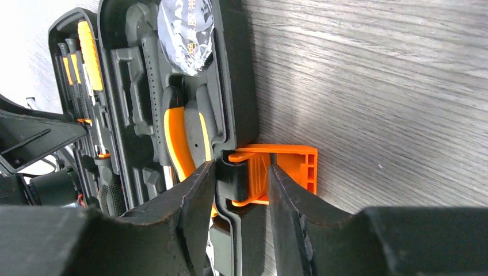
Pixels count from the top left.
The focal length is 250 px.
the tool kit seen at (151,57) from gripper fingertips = 0.10 m
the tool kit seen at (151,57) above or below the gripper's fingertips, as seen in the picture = above
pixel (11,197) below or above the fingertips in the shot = below
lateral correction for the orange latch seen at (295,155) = right
